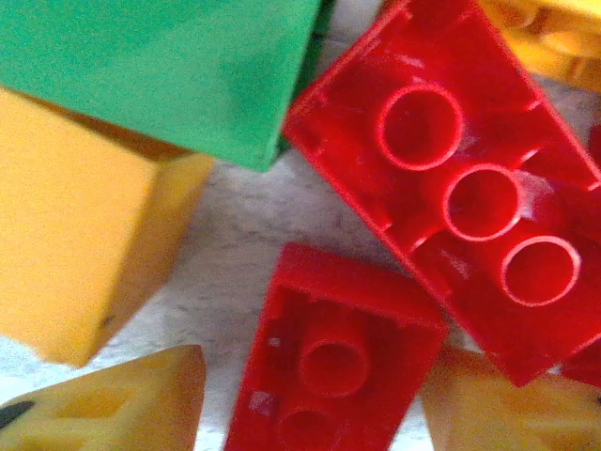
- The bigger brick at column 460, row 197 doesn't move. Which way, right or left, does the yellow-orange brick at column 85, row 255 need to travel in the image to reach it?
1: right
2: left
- 1
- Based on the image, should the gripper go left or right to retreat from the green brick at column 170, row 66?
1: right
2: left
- 1
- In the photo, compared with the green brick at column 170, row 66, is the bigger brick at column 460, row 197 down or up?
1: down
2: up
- 1
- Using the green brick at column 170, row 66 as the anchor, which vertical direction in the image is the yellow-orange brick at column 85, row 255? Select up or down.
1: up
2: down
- 2
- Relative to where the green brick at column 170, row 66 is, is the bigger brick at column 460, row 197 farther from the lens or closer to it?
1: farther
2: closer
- 1
